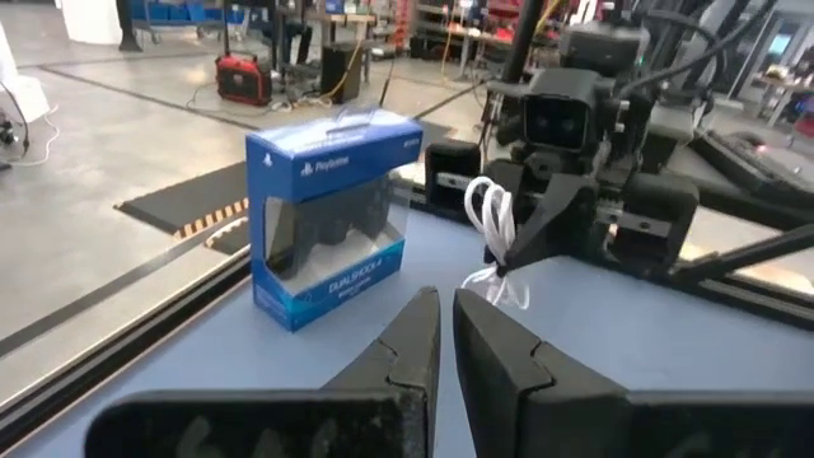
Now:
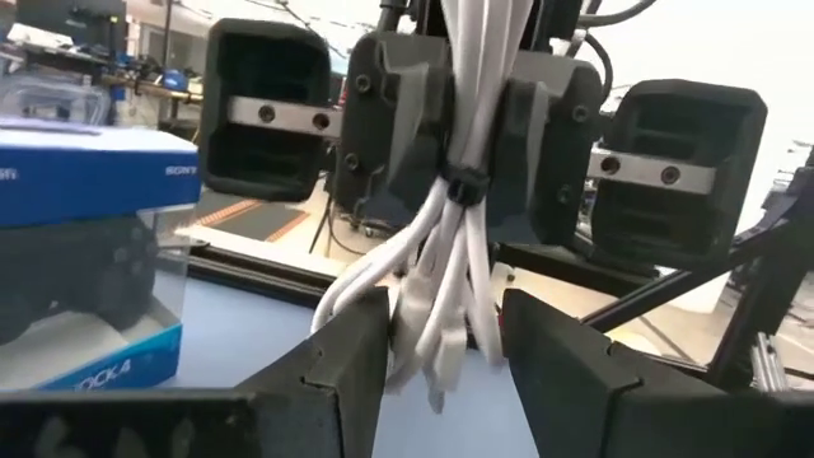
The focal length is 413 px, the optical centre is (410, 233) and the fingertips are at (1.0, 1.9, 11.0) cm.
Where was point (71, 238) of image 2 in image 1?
[358, 189]
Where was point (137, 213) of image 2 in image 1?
[387, 172]
